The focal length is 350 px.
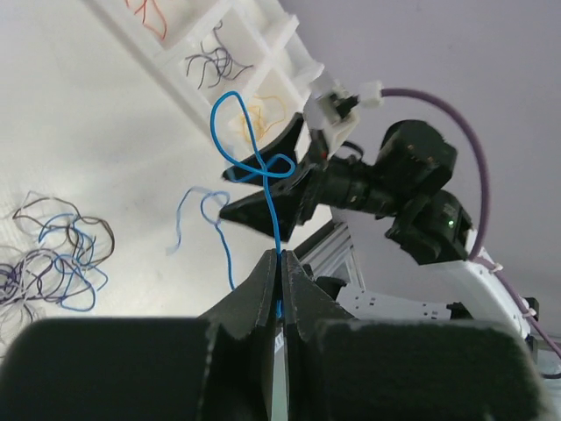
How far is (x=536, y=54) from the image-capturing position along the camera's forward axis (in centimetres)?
59.1

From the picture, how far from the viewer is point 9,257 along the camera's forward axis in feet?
1.300

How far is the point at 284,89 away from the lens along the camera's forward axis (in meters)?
0.679

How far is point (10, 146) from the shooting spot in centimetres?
40.2

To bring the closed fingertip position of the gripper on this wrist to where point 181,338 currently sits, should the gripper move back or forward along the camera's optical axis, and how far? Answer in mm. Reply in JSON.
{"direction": "back", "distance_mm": 117}

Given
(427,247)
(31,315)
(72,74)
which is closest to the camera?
(427,247)

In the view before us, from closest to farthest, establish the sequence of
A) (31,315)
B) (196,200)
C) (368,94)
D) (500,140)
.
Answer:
(368,94), (31,315), (196,200), (500,140)

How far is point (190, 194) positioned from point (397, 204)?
1.153ft

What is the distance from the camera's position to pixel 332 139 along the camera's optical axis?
337 mm

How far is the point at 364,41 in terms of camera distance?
744 millimetres

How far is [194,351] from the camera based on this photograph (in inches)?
1.23

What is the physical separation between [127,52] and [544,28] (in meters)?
0.679

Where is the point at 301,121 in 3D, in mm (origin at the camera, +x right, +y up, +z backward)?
(21, 108, -392)

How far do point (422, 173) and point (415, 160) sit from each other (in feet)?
0.057

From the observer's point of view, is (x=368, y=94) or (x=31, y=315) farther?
(x=31, y=315)

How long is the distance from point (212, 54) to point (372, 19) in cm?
35.1

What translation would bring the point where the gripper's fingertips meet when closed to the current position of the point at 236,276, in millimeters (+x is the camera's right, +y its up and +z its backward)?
(-87, -98, -507)

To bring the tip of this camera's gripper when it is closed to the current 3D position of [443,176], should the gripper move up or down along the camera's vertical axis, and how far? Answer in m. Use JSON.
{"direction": "up", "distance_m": 0.056}

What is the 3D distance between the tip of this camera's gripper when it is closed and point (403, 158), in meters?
0.229

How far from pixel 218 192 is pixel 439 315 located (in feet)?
1.406

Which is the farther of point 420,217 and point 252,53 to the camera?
point 252,53

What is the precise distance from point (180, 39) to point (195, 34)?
2.5 centimetres

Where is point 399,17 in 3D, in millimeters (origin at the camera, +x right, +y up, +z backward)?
(235, 401, -687)

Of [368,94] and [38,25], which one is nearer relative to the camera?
[368,94]

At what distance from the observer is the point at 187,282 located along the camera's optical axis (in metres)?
0.576

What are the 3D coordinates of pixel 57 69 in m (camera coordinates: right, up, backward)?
(-0.293, 0.190, -0.441)

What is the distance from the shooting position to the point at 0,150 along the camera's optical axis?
1.297 feet
